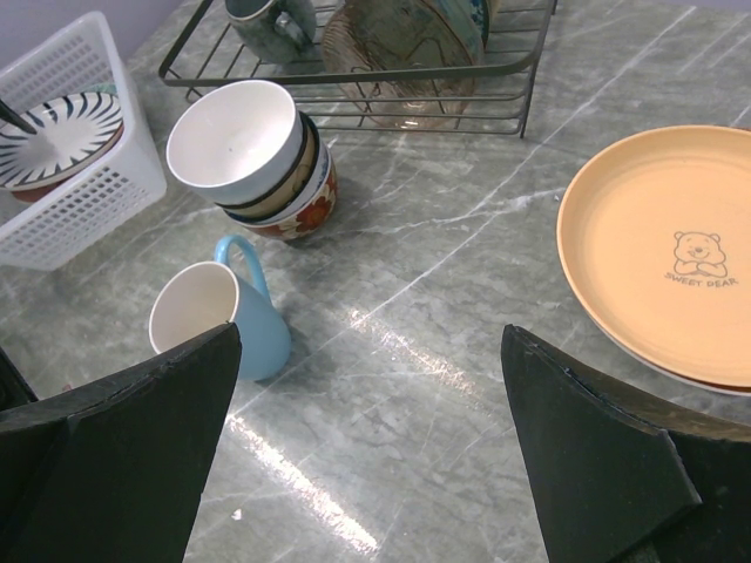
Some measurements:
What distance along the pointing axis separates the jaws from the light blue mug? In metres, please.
roughly 0.154 m
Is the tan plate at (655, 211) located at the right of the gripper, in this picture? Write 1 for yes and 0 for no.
1
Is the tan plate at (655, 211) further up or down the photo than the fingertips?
up
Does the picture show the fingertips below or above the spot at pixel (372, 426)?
above
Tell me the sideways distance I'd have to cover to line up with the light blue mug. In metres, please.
left 0.148 m
